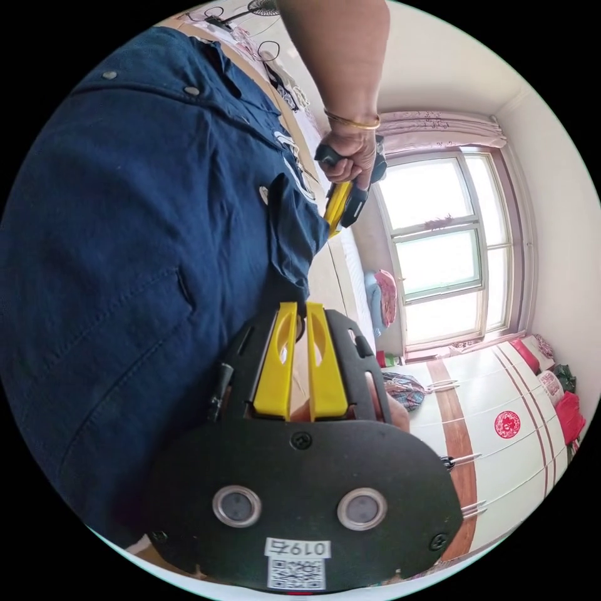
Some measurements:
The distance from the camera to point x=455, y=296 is 314 cm.
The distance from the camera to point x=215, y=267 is 18 cm.
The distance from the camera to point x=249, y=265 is 25 cm.
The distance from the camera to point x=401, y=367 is 327 cm.
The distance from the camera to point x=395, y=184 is 284 cm.
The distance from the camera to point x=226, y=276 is 20 cm.
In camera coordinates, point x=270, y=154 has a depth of 35 cm.
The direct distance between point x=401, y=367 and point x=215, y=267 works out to 407 cm.
